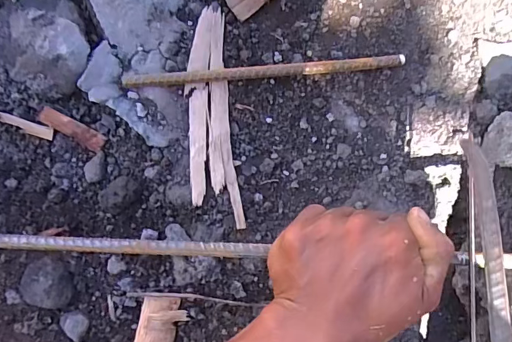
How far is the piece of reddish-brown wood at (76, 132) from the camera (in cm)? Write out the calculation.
Endpoints: (40, 110), (103, 146)
Actual size ≈ 6.4 cm
Size in pixels = √((103 − 40)² + (146 − 110)²) = 73 px
Focal length ≈ 420 px
Depth = focal length × actual size / size in pixels = 420 × 6.4 / 73 = 36.8 cm
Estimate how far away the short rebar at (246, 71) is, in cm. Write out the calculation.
Endpoints: (120, 82), (405, 58)
Actual size ≈ 25.3 cm
Size in pixels = √((405 − 120)² + (82 − 58)²) = 286 px
Depth = focal length × actual size / size in pixels = 420 × 25.3 / 286 = 37.2 cm
